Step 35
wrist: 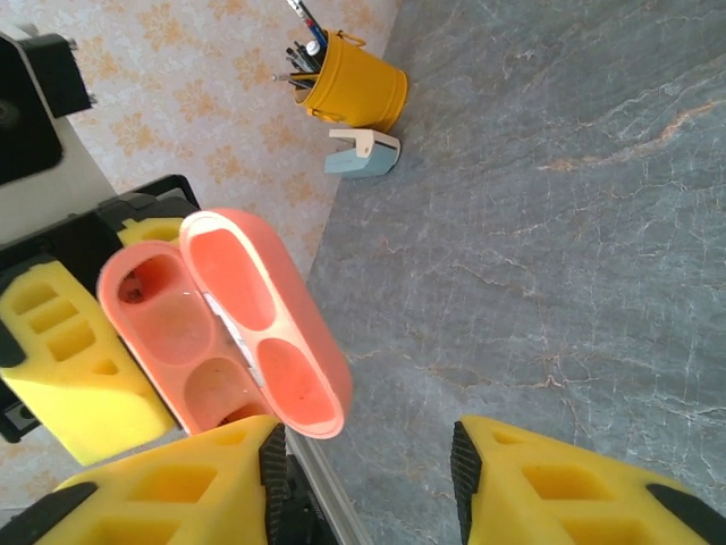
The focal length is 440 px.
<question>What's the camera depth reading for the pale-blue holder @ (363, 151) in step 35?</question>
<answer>0.542 meters</answer>
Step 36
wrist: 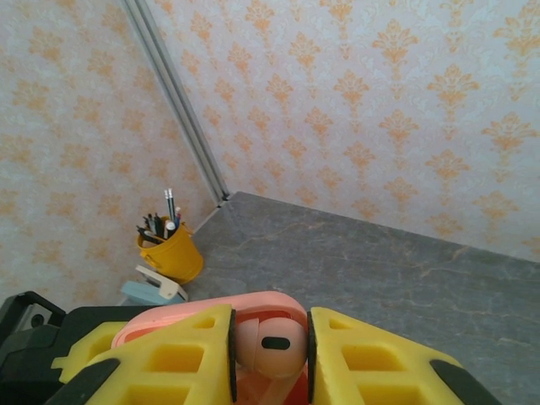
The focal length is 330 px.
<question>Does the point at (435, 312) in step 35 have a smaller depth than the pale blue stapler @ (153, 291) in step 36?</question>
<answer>yep</answer>
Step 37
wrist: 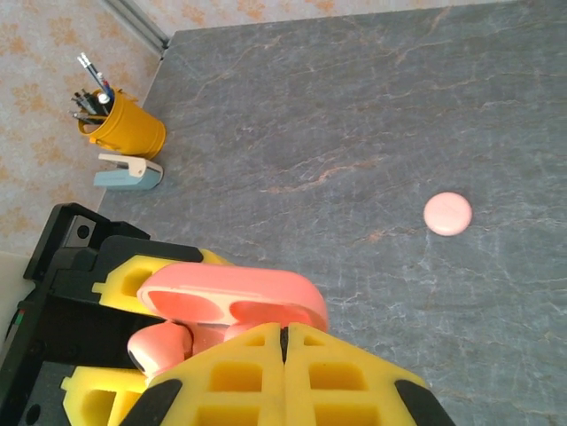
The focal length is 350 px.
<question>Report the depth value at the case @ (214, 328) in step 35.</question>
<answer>0.112 meters</answer>
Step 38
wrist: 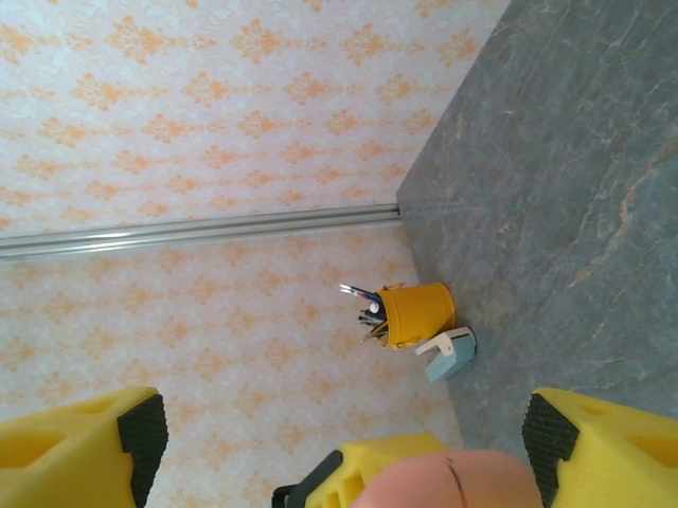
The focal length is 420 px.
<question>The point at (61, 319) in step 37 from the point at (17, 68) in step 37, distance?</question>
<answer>0.664 meters</answer>
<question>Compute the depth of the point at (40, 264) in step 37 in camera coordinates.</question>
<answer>0.132 meters</answer>
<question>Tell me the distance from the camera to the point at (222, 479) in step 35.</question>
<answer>0.065 meters</answer>
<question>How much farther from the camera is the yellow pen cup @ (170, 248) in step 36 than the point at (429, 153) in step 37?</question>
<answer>0.197 meters</answer>
